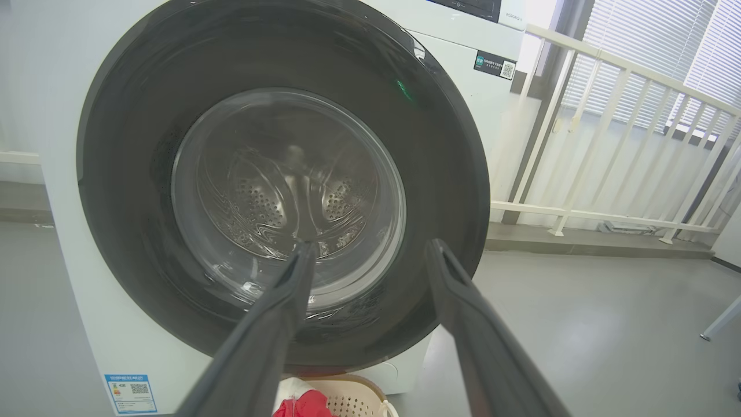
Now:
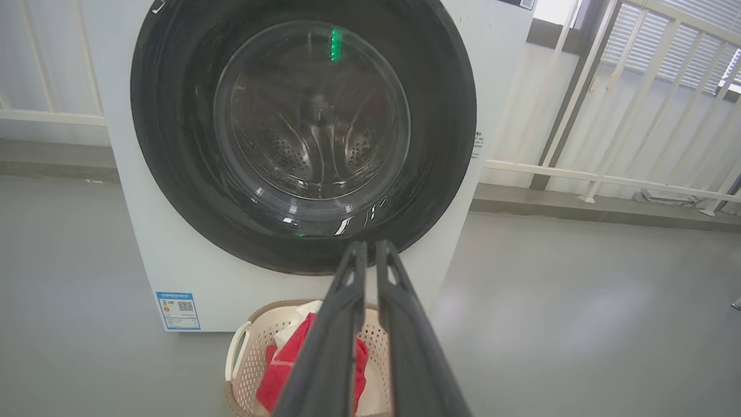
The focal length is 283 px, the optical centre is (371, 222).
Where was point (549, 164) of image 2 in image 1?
[519, 201]
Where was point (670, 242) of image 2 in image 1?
[635, 271]
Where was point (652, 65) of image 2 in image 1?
[608, 108]
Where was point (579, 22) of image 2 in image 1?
[540, 70]
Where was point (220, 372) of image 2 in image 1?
out of view
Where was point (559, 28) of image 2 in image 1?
[524, 75]
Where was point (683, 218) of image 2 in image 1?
[645, 248]
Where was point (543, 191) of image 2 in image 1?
[515, 225]
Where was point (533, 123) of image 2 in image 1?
[503, 162]
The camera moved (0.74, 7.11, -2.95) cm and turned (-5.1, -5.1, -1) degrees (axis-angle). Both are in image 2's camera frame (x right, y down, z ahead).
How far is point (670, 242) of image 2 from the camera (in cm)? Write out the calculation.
In image 1: (635, 271)
Lens distortion: too large to triangulate
Estimated depth ≈ 156.9 cm
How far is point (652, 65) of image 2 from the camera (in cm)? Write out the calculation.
In image 1: (608, 108)
Lens distortion: too large to triangulate
Estimated depth ≈ 130.1 cm
